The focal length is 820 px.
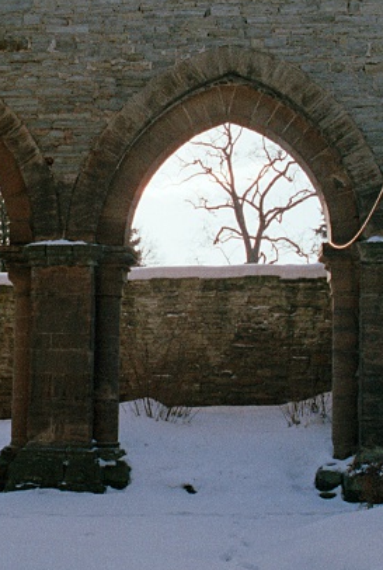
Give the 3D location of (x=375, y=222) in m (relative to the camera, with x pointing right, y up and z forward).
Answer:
(2.04, 0.69, 9.44)

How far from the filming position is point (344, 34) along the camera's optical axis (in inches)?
390

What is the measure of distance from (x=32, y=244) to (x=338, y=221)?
3499 millimetres

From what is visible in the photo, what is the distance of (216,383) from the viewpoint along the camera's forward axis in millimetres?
13110

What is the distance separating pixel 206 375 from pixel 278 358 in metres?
1.16

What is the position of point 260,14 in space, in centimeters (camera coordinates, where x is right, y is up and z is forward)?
(79, 315, 991)

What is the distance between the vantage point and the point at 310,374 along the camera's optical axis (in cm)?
1297

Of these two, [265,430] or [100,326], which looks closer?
[100,326]

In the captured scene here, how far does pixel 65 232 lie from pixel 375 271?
11.6 feet

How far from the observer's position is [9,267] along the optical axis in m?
9.61

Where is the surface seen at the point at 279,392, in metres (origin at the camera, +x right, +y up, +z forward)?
(1.38, -1.70, 12.95)

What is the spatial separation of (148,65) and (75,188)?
5.63 feet

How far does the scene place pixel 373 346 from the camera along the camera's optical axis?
925cm

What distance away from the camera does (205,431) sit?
1196 centimetres

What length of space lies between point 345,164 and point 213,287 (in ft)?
14.4

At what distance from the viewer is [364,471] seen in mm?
8612

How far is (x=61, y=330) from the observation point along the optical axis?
9.13 metres

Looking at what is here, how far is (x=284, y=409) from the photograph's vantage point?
41.2ft

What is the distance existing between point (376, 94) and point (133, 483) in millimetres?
5286
